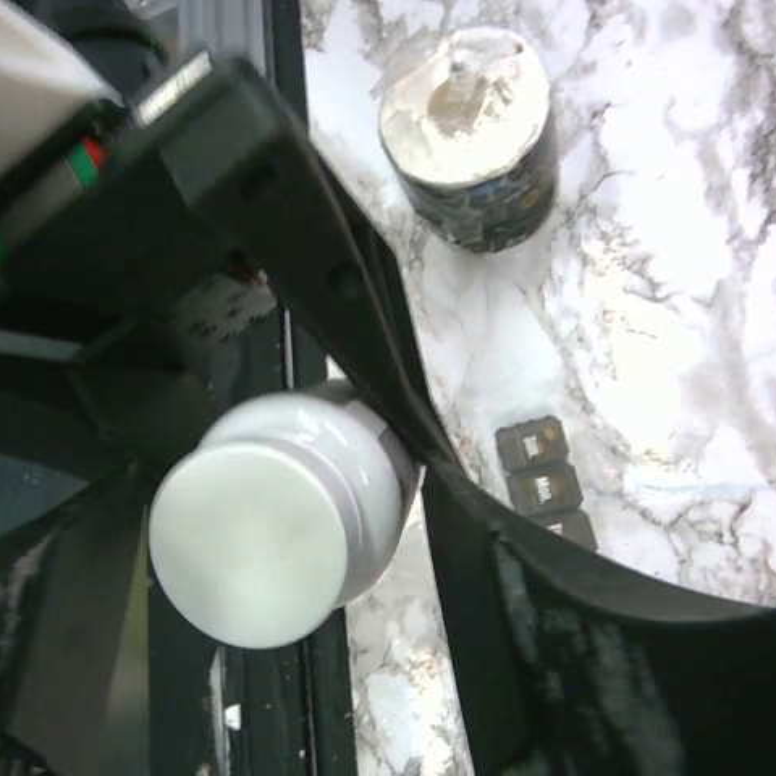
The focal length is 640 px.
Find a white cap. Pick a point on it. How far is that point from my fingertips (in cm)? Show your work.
Where the fingertips would meet: at (283, 475), depth ≈ 14.9 cm
White cap: at (246, 532), depth ≈ 11.2 cm
Ahead = object depth - fingertip depth = 11.2 - 14.9 = -3.7 cm
Right of the fingertips ≈ -0.5 cm
Down from the fingertips ≈ 0.5 cm
Straight-line distance = √(ahead² + right² + down²) = √((-3.7)² + (-0.5)² + 0.5²) = 3.8 cm
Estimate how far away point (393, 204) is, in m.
0.482
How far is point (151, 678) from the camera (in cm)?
47.1
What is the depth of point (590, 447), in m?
0.391
